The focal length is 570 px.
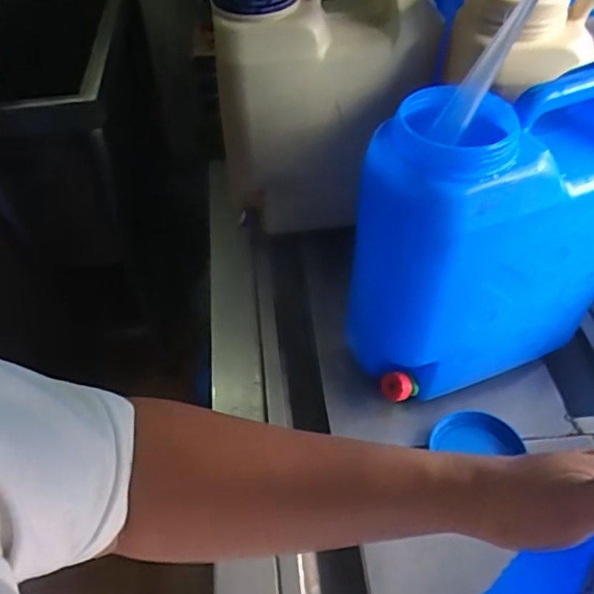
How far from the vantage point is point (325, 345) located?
96.0 centimetres

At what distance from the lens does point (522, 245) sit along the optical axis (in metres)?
0.592

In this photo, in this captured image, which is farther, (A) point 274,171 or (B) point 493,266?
(A) point 274,171

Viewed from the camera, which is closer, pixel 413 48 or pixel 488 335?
pixel 488 335

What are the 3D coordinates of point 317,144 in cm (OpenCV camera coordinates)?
(3.1, -24.5, 92.1)

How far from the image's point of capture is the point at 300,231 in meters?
1.022

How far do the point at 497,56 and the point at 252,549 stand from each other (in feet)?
1.505

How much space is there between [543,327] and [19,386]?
0.642 meters

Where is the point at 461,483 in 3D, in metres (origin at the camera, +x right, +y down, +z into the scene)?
(0.088, 0.100, 0.315)

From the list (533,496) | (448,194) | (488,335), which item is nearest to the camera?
(533,496)

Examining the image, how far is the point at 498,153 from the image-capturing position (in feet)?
1.745

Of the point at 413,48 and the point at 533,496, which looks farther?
the point at 413,48

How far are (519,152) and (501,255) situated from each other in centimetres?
10.6

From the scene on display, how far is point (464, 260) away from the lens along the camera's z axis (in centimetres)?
59.7

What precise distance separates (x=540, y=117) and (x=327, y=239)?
0.435 meters

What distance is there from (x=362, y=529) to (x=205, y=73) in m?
1.078

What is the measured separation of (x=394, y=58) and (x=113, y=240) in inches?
24.96

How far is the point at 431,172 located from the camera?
542mm

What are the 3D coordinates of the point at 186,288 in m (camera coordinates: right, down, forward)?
(-0.276, -0.021, 1.410)

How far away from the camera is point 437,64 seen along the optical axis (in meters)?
0.888

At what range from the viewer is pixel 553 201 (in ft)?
1.888

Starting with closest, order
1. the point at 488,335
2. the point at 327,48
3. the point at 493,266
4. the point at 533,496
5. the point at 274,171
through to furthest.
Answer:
the point at 533,496 < the point at 493,266 < the point at 488,335 < the point at 327,48 < the point at 274,171

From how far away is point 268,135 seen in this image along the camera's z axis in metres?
0.921
